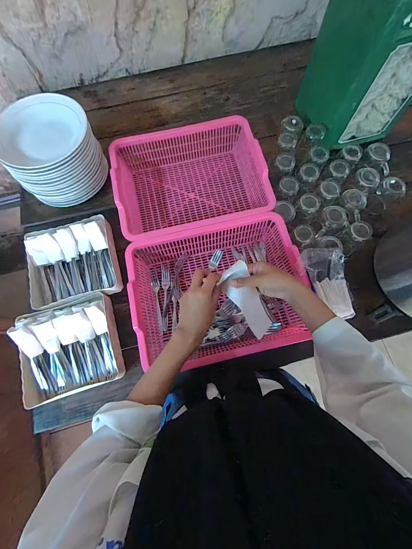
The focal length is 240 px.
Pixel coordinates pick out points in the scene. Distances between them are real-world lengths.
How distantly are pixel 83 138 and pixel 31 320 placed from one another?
0.46 m

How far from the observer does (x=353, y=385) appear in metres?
0.37

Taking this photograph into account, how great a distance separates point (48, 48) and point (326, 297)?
1128mm

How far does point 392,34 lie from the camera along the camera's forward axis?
473 mm

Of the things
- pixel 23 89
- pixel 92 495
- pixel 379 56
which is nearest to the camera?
pixel 92 495

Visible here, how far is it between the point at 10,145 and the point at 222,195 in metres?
0.54

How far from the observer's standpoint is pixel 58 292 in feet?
2.05

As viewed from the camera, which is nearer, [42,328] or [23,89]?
[42,328]

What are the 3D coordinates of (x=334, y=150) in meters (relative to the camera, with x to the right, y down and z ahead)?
(0.399, -0.386, 0.741)

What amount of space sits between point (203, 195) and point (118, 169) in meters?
0.24

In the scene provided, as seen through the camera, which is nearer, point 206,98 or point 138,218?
point 138,218

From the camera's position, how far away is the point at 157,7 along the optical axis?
2.426ft

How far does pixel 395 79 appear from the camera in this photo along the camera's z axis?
0.59m

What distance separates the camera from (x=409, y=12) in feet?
1.47

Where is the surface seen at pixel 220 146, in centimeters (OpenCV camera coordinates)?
(4.5, -39.3, 73.1)

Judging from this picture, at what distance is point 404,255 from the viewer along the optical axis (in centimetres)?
48.9

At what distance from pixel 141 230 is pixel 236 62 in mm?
786

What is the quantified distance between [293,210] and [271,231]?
7.4cm

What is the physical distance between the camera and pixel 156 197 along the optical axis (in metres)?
0.71

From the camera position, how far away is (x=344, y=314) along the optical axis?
1.584ft

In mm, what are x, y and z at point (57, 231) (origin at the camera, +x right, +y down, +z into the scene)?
(-381, -110, 614)

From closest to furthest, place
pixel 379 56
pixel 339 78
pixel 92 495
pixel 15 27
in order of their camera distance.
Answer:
pixel 92 495 → pixel 379 56 → pixel 339 78 → pixel 15 27

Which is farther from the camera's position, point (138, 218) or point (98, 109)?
point (98, 109)
